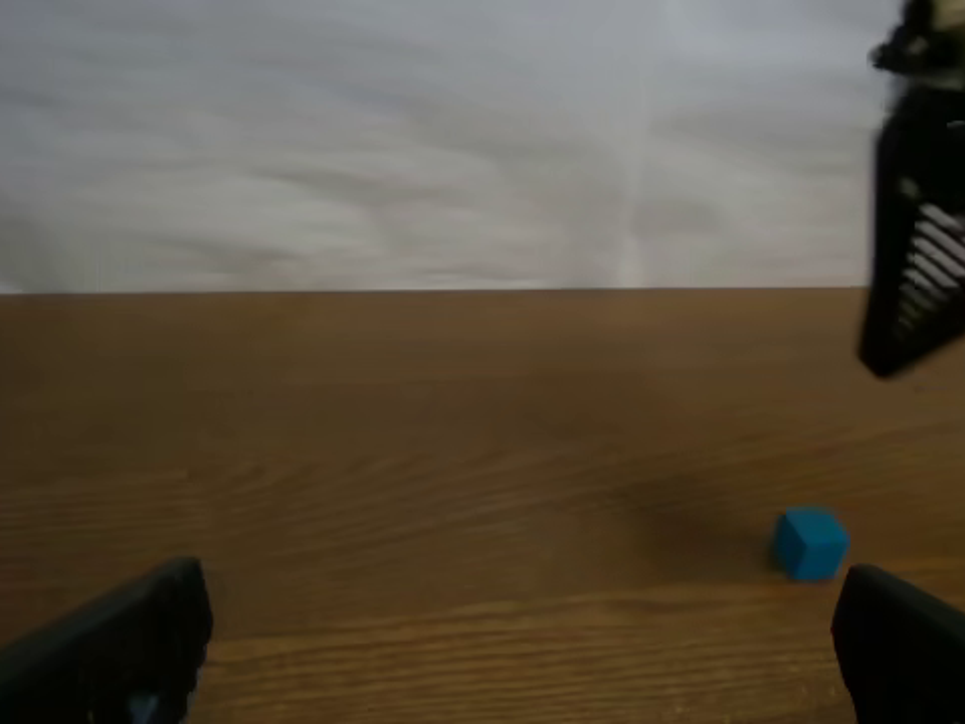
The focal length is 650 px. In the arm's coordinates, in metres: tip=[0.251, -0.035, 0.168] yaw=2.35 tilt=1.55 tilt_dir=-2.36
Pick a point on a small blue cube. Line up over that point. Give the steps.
Small blue cube: at (813, 541)
Where the gripper would land: below the picture
Error right in the picture: about 0.153 m
Error up in the picture: about 0.195 m
Picture right, in the arm's axes = (cos(yaw), sin(yaw)) = (cos(2.35), sin(2.35)) = (-0.703, 0.711)
Picture up, in the arm's axes = (-sin(yaw), cos(yaw)) = (-0.711, -0.703)
Move = error right * picture right + error up * picture up = 0.153 * (-0.703, 0.711) + 0.195 * (-0.711, -0.703) = (-0.246, -0.028) m
Goal = tip + move = (0.251, -0.035) + (-0.246, -0.028) = (0.005, -0.063) m
Length of the move = sqrt((-0.246)^2 + (-0.028)^2) = 0.248 m
Lined up to begin with (within 0.02 m)? 0.248 >= 0.02, so no
